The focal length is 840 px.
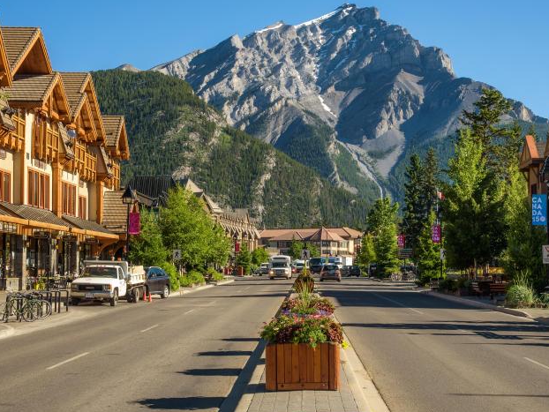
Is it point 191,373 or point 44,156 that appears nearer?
point 191,373

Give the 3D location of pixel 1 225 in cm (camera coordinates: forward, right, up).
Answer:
(3882, -1250, -90)

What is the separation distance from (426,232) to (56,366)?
5730 centimetres

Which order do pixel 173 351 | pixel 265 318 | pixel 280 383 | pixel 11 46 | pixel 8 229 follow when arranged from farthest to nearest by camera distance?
pixel 11 46
pixel 8 229
pixel 265 318
pixel 173 351
pixel 280 383

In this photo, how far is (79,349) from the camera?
18439 millimetres

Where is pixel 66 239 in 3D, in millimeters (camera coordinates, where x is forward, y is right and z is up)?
(57211, -14042, -2278)

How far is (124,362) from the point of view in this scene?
16.1 metres

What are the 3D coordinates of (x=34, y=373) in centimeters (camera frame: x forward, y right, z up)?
(1446, -410, -287)

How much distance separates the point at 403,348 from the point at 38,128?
118ft

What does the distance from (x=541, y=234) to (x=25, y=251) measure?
92.8 ft

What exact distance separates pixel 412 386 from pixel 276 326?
2.97 meters

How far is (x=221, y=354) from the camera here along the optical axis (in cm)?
1725

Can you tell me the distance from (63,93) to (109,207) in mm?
17097

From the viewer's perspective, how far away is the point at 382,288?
65.9 metres

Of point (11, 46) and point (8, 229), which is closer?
point (8, 229)

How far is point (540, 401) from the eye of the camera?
11.4 m

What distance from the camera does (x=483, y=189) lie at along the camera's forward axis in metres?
51.7

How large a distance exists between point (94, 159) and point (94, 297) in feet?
95.0

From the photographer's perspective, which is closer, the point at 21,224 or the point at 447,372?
the point at 447,372

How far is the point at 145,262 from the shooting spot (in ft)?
185

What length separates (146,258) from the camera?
184 ft

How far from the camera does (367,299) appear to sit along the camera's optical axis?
44.2 m

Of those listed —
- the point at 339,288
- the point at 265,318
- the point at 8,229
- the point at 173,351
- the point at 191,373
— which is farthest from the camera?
the point at 339,288
